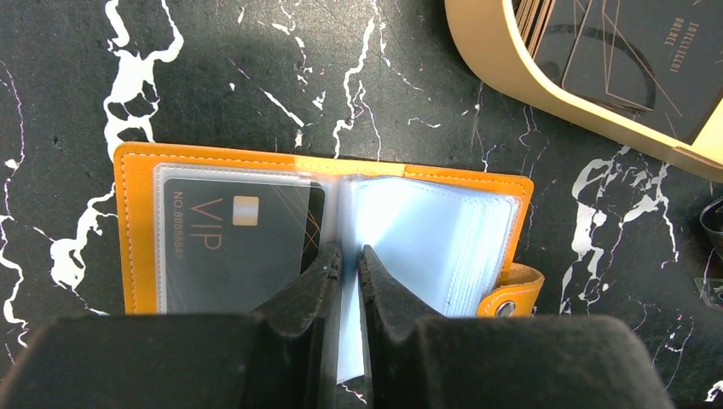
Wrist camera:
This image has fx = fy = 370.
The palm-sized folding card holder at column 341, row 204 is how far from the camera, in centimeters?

13.5

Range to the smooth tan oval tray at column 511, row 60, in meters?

0.097

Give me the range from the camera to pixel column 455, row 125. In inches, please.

5.6

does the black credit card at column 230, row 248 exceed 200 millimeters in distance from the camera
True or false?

false

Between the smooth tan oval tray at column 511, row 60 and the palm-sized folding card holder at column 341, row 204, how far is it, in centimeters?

7.1

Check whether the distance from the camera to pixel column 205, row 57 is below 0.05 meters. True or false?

false

